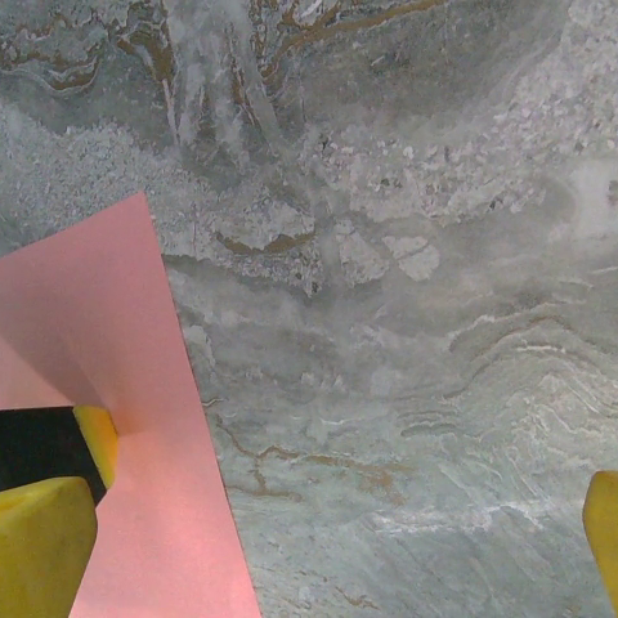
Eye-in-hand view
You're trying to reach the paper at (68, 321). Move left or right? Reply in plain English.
Left.
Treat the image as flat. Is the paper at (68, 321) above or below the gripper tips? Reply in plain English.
The paper at (68, 321) appears above the gripper tips in the image.
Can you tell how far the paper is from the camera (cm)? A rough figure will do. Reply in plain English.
Close to 23 cm.
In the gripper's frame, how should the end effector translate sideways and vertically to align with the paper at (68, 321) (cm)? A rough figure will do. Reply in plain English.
The gripper should go 12 cm left and 3 cm down.
